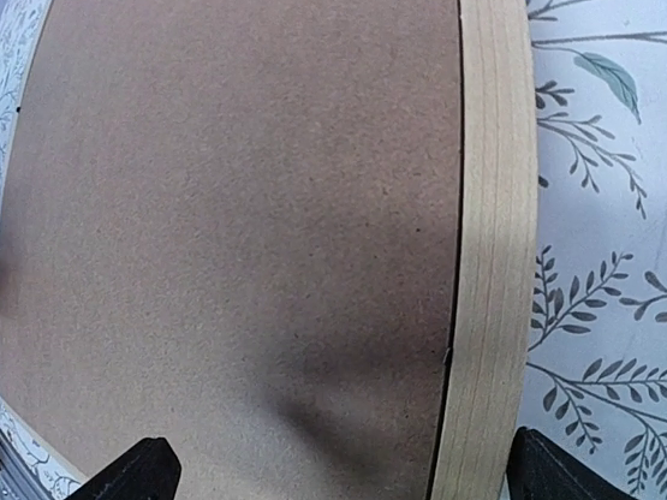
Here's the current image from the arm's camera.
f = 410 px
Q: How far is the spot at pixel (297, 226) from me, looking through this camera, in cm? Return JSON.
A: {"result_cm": 12.3}
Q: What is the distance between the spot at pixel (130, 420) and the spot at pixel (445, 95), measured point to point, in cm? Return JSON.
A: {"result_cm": 17.5}
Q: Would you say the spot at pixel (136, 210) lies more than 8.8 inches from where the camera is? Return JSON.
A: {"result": false}
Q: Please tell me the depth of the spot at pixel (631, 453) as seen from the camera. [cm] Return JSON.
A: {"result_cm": 8.8}
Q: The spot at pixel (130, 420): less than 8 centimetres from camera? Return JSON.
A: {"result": false}
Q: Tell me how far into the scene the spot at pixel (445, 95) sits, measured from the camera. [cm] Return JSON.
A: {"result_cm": 10.5}
